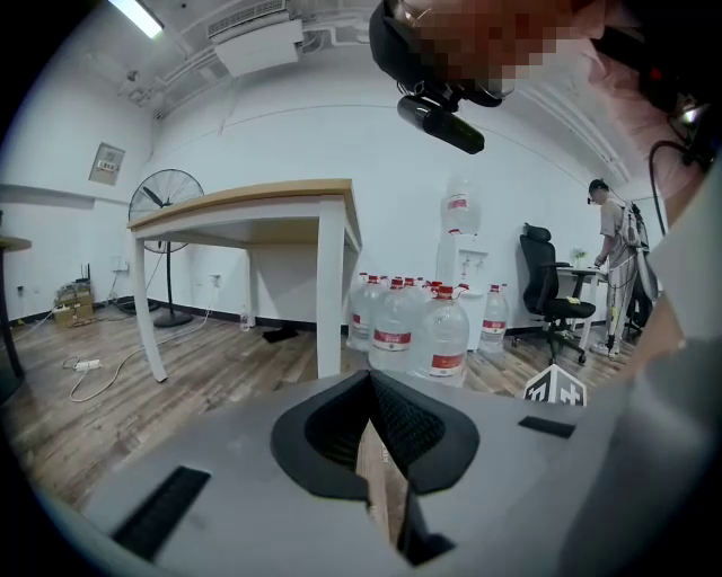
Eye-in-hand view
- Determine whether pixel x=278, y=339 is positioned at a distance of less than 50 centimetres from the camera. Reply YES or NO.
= NO.
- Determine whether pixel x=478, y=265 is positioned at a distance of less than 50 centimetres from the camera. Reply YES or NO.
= NO.
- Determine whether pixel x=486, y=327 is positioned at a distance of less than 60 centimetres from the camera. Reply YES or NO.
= NO.
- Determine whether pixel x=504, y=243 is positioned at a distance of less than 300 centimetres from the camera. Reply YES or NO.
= YES.
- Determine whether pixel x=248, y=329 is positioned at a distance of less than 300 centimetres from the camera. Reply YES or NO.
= YES.
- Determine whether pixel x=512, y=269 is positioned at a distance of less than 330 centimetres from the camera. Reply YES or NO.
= YES.
